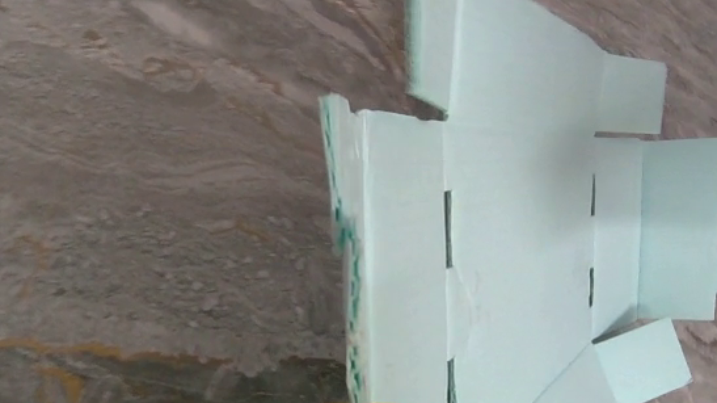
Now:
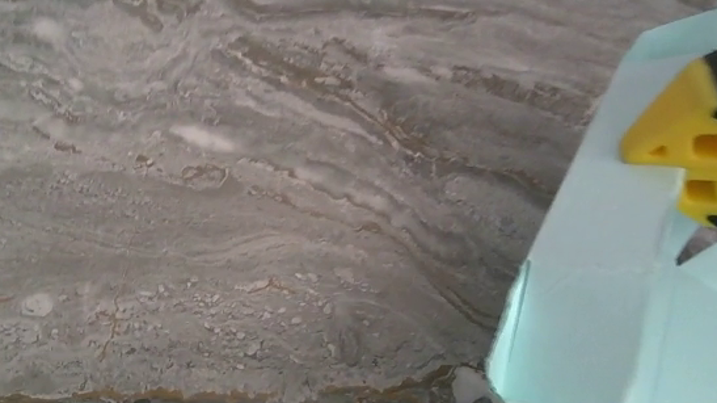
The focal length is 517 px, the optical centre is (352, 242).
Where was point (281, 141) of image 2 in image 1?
[269, 44]
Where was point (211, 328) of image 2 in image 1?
[162, 273]
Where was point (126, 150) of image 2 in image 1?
[71, 19]
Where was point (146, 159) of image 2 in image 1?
[96, 37]
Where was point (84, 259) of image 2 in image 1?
[4, 162]
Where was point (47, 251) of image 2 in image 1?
out of view
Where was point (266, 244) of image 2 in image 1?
[238, 175]
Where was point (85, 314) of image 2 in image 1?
[3, 237]
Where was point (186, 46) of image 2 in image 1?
out of view
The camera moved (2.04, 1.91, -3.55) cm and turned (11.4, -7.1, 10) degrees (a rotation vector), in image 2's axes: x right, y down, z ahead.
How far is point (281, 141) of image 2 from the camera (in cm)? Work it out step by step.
Same point in image 1: (269, 44)
Lens distortion: small
Without the rotation = (269, 44) rotated by (-11.4, 7.1, -10) degrees = (314, 167)
Shift in x = 314 - 281 = 33 px
Pixels from centre = 314 - 352 = -38 px
Depth = (focal length * move right - pixels from centre * move ahead) / shift = (517 * 2.04 - (-38) * (-3.55)) / 33 = (1054.68 - 134.9) / 33 = 919.78 / 33 = 27.9 cm
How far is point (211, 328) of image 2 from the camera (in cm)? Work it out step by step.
Same point in image 1: (162, 273)
Lens distortion: small
Without the rotation = (162, 273) rotated by (-11.4, 7.1, -10) degrees = (243, 403)
Shift in y = 403 - 328 = 75 px
Pixels from centre = 403 - 242 = 161 px
Depth = (focal length * move down - pixels from centre * move ahead) / shift = (517 * 1.91 - 161 * (-3.55)) / 75 = (987.47 - (-571.55)) / 75 = 1559.02 / 75 = 20.8 cm
